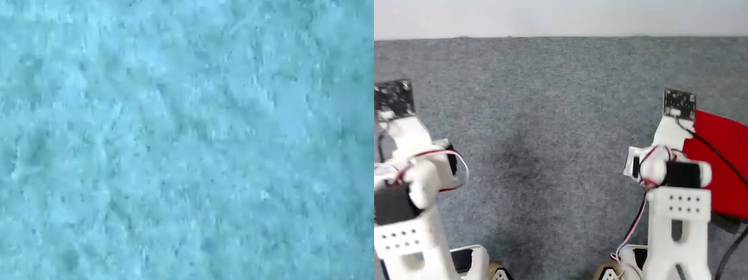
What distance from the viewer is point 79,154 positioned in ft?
0.82

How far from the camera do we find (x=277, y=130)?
9.18 inches

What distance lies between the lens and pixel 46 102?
25.5 centimetres

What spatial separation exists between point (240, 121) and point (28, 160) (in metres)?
0.08

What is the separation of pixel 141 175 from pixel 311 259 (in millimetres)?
72

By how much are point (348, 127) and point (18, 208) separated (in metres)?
0.13

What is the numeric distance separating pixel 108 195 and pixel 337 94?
0.10 metres

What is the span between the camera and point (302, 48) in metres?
0.23

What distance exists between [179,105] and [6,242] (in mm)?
86

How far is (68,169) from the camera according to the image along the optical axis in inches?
9.87

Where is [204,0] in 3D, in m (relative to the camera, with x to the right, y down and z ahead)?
(0.007, -0.052, 0.245)

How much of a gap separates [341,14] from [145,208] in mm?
104

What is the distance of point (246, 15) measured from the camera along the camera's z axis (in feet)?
0.79

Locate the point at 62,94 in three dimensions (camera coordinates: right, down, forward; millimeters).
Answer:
(-47, -17, 254)

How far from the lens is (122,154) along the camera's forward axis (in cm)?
24.6

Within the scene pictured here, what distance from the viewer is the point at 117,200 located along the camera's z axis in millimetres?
245

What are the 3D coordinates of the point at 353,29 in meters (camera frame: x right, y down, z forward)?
(0.062, -0.041, 0.230)

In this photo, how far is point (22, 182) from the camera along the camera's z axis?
254 millimetres
